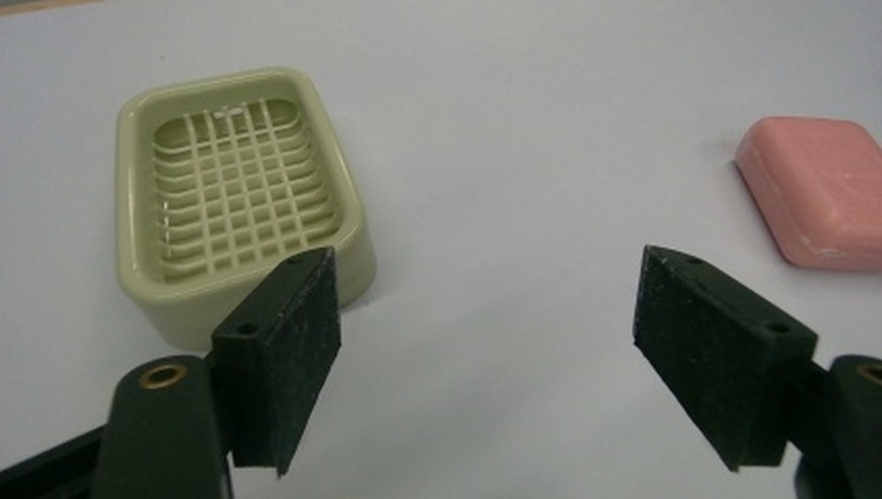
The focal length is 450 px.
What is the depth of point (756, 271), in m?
0.197
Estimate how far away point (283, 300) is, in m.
0.078
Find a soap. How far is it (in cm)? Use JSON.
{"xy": [822, 188], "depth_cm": 18.9}
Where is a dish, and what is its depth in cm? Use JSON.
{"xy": [240, 196], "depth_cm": 18.9}
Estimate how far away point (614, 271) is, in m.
0.194
